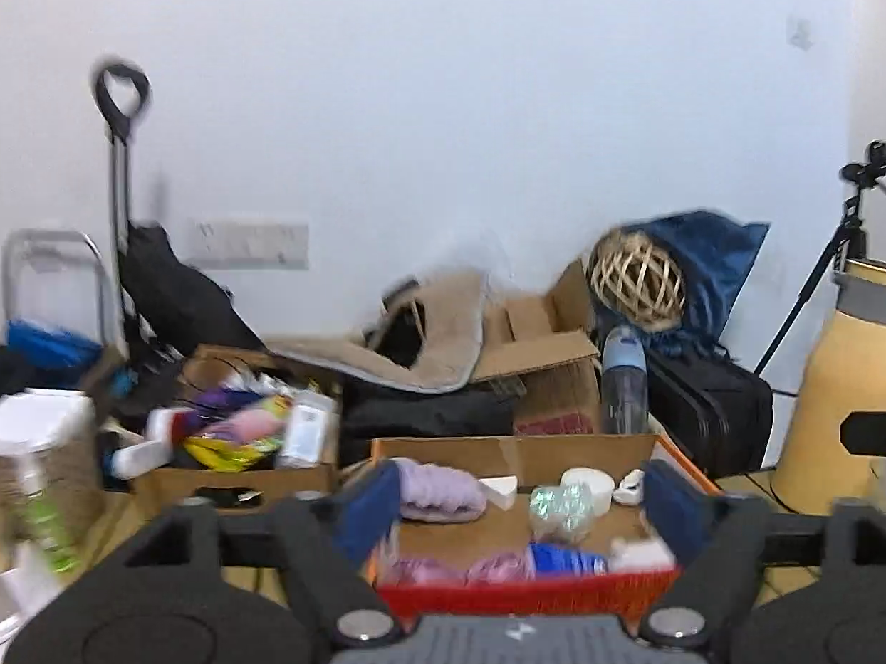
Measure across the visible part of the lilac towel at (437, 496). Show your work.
True size ≈ 5.8 cm
Edges: (434, 522), (442, 466)
Apparent size = √((442 - 434)² + (522 - 466)²) = 57 px
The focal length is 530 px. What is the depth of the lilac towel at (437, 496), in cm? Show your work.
Depth = focal length · true size / apparent size = 530 · 5.8 / 57 = 53.9 cm
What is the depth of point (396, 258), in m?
1.045
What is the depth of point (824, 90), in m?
1.216
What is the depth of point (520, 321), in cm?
100.4
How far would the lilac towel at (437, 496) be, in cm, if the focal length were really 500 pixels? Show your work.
Depth = focal length · true size / apparent size = 500 · 5.8 / 57 = 50.9 cm
